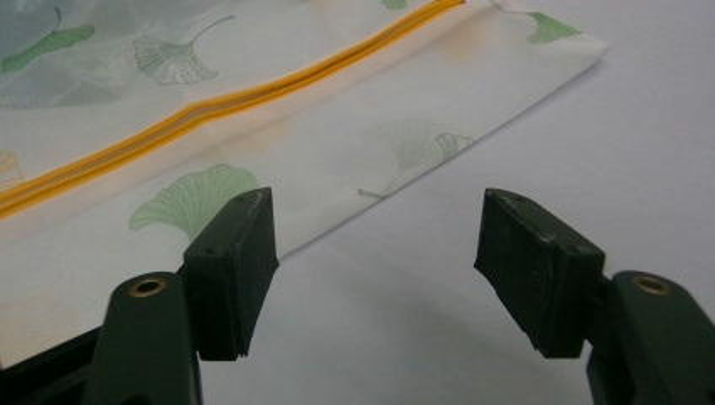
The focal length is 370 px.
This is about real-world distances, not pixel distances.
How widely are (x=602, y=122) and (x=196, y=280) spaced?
0.18m

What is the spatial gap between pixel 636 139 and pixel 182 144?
0.684ft

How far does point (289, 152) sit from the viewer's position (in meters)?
0.17

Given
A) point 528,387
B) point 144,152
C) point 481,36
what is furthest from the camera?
point 481,36

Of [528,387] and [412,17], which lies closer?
[528,387]

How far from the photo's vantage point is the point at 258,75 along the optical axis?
0.646ft

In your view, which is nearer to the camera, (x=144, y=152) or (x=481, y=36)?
(x=144, y=152)

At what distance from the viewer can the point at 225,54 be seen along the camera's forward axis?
0.20 metres

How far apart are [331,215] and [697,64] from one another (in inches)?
7.85

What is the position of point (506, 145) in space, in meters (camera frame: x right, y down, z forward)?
(0.067, -0.025, 0.163)

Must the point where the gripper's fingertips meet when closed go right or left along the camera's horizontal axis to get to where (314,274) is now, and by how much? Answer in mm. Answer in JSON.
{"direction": "left", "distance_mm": 24}

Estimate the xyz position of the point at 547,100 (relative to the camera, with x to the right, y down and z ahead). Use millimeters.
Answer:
(92, -49, 177)

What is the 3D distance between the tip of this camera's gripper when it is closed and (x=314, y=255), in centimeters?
4.0

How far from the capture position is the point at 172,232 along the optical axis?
0.493ft

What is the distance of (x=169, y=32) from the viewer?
0.698ft

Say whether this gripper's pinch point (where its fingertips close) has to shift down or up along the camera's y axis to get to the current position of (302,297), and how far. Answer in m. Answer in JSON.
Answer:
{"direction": "down", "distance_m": 0.028}

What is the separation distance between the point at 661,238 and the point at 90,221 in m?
0.23

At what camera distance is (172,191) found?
162mm

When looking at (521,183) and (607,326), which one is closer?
(607,326)

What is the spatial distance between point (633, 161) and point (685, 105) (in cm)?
4.8

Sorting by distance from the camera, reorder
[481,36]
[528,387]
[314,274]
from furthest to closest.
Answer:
[481,36] → [314,274] → [528,387]

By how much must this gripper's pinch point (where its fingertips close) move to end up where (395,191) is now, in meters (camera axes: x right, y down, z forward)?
(0.007, -0.011, 0.041)

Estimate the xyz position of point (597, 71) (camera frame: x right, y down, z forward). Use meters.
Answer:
(0.123, -0.067, 0.186)

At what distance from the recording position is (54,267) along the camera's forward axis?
146 mm

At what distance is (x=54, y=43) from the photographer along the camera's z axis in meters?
0.21

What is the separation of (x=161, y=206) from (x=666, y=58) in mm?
258

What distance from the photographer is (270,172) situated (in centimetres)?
16.3
